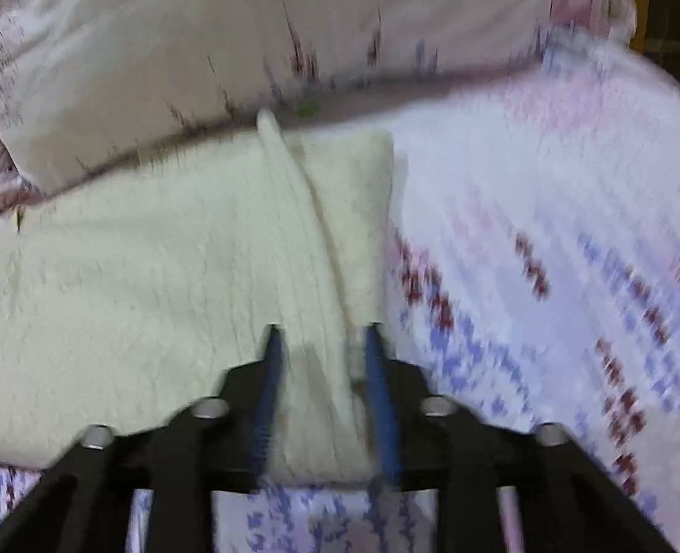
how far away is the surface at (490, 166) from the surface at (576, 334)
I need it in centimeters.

approx 11.7 centimeters

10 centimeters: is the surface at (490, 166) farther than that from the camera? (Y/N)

Y

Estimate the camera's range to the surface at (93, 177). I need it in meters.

Maybe 0.290 meters.

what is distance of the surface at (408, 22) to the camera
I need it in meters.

Somewhere near 0.218 meters.

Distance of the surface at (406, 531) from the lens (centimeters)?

Somewhere near 11.5 centimeters.

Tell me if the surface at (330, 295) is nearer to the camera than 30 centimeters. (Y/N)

Y

